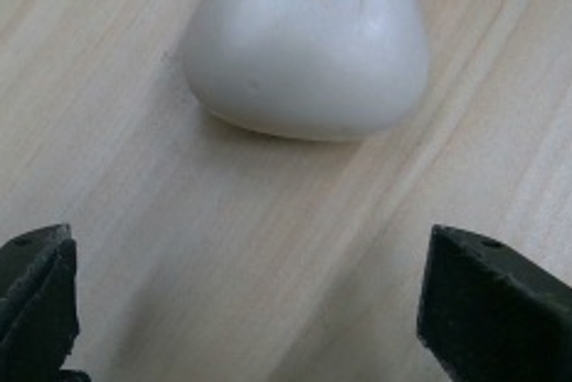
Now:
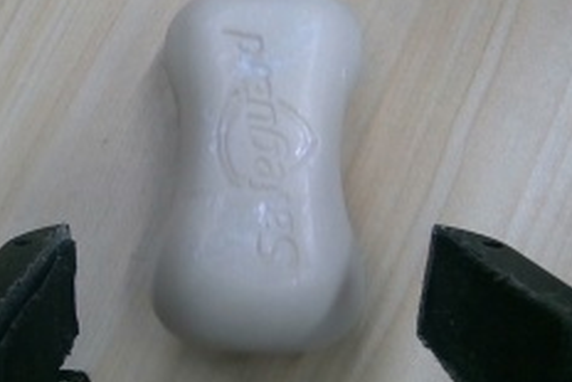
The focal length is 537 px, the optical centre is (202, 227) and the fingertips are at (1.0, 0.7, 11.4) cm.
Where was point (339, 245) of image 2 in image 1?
[407, 3]
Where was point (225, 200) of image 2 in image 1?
out of view
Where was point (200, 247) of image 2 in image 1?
out of view
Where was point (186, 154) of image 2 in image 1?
out of view
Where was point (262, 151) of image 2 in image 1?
out of view
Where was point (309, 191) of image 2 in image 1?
out of view
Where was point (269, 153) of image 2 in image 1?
out of view
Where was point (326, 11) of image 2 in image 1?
out of view
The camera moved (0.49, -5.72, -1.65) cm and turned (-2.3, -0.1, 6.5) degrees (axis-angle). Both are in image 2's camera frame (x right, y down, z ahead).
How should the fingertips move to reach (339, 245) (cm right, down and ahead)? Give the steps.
Same point in image 1: (407, 3)
Lens distortion: small
Without the rotation = (407, 3) rotated by (2.3, 0.1, -6.5) degrees = (383, -45)
Disparity in y = -45 - 245 = -290 px
Pixels from centre = -45 - 227 = -272 px
Depth = (focal length · move down - pixels from centre · move ahead) / disparity = (537 · (-5.72) - (-272) · (-1.65)) / (-290) = (-3071.64 - 448.8) / (-290) = -3520.44 / (-290) = 12.1 cm
Right of the camera = (x - centre x) · depth / focal length = (339 - 202) · 12.1 / 537 = 3.1 cm
Down from the camera = (y - centre y) · depth / focal length = (245 - 227) · 12.1 / 537 = 0.4 cm
Offset = (right, down, depth) - fingertips = (3.1, 0.4, 12.1) - (1.0, 0.7, 11.4) = (2.1, -0.3, 0.7) cm
Between the fingers? maybe
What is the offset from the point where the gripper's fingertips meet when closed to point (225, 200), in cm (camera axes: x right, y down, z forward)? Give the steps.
Same point in image 1: out of view, so can't triangulate
Depth ≈ 12.1 cm
Right of the camera = (x - centre x) · depth / focal length = (225 - 202) · 12.1 / 537 = 0.5 cm
Down from the camera = (y - centre y) · depth / focal length = (200 - 227) · 12.1 / 537 = -0.6 cm
Offset = (right, down, depth) - fingertips = (0.5, -0.6, 12.1) - (1.0, 0.7, 11.4) = (-0.5, -1.3, 0.7) cm
Between the fingers? maybe
